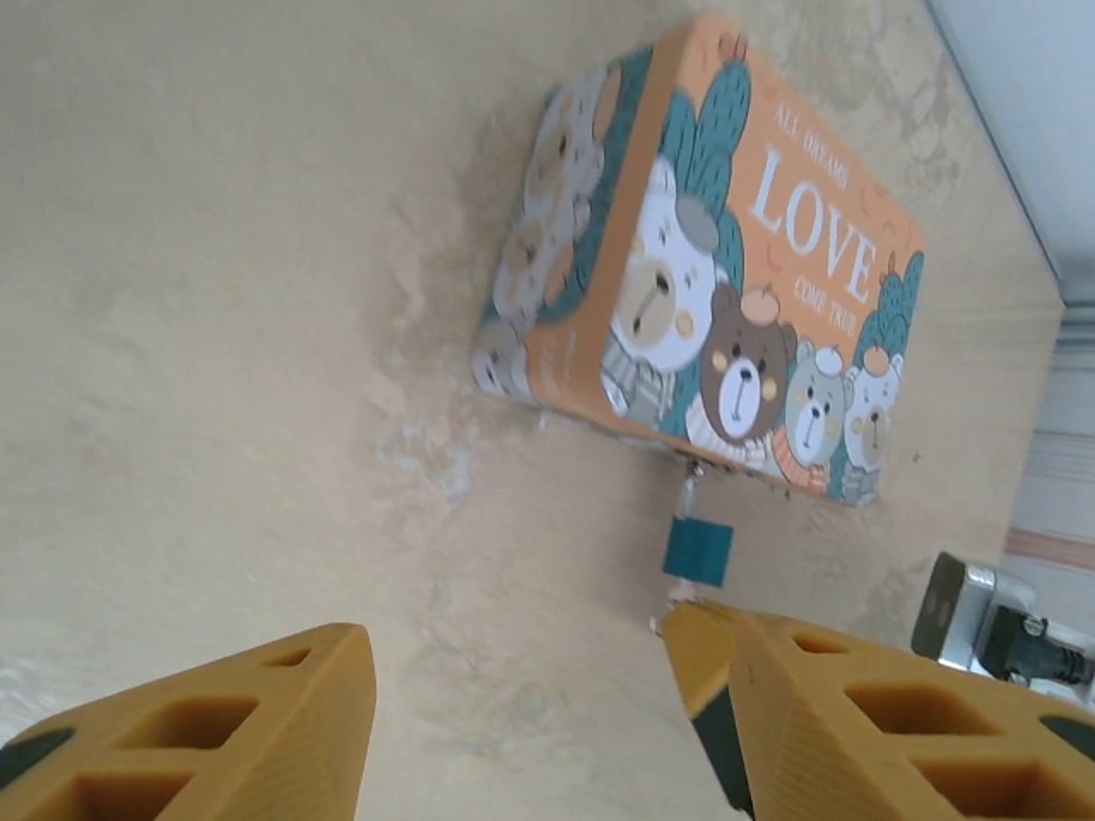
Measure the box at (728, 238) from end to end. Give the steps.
Physical size ≈ 13.1 cm
Edge pixels: (667, 445), (777, 74)
Size in the image = √((777 - 667)² + (445 - 74)²) = 387 px
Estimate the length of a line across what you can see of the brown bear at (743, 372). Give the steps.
Physical size ≈ 5.8 cm
Edge pixels: (726, 458), (760, 290)
Size in the image = √((760 - 726)² + (458 - 290)²) = 171 px
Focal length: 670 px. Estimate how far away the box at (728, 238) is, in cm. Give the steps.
Depth = focal length · physical size / size in the image = 670 · 13.1 / 387 = 22.7 cm
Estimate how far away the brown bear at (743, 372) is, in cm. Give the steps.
Depth = focal length · physical size / size in the image = 670 · 5.8 / 171 = 22.7 cm
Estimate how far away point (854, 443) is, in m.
0.275
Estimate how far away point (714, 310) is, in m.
0.212
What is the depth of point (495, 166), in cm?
24.4
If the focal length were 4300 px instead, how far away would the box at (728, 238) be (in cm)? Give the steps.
Depth = focal length · physical size / size in the image = 4300 · 13.1 / 387 = 145.6 cm
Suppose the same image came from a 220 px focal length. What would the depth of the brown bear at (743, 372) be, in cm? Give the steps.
Depth = focal length · physical size / size in the image = 220 · 5.8 / 171 = 7.5 cm
